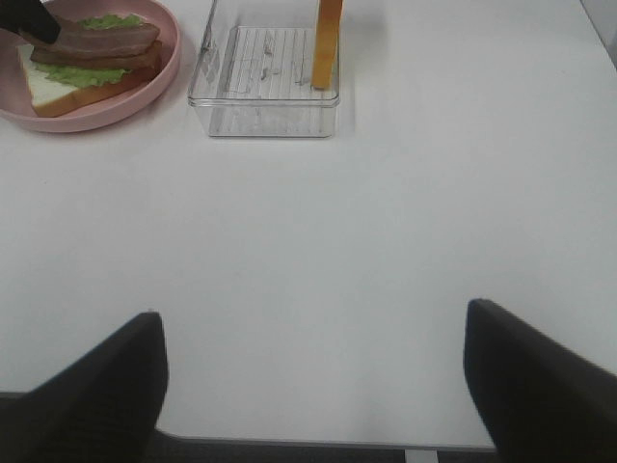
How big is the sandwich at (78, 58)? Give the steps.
Actual size ≈ 13.6 cm
Opposite edges: (25, 78), (158, 30)
Size in the image = √((158 − 25)² + (78 − 30)²) = 141 px
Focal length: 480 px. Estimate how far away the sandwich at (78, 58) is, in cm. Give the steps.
Distance = focal length × actual size ÷ size in the image = 480 × 13.6 ÷ 141 = 46.3 cm
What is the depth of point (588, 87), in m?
0.473
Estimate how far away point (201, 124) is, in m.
0.458
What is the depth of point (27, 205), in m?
0.410
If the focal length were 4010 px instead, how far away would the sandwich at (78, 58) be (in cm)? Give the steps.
Distance = focal length × actual size ÷ size in the image = 4010 × 13.6 ÷ 141 = 386.8 cm
